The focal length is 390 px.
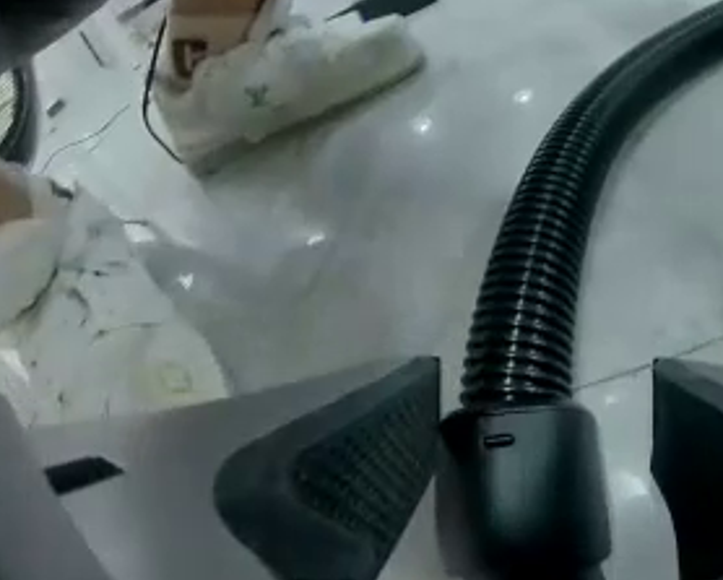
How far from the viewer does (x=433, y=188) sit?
0.237m

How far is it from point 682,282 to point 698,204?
46 mm

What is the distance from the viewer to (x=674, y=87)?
0.539ft

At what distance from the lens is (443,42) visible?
35.6cm

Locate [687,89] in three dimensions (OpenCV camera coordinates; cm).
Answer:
(19.7, -11.9, 16.4)

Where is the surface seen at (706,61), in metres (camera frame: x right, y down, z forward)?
(0.213, -0.140, 0.154)

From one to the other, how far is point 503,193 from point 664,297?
10.7 cm

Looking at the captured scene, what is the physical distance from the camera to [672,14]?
21.1 centimetres

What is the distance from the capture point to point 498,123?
242mm

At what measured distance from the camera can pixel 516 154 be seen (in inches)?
8.56

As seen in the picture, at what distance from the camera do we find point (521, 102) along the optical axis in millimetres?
241

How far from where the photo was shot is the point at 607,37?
9.33 inches

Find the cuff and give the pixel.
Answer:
[524,485]
